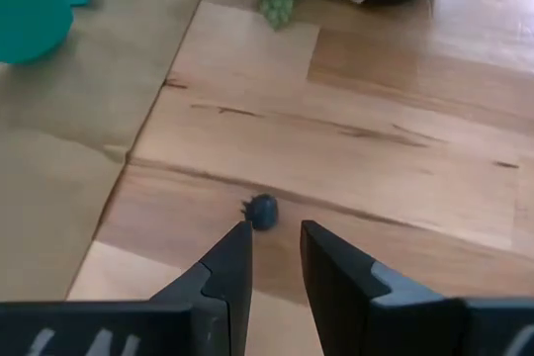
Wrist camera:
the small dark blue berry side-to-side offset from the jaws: left: 5 mm
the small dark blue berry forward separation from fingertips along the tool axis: 26 mm
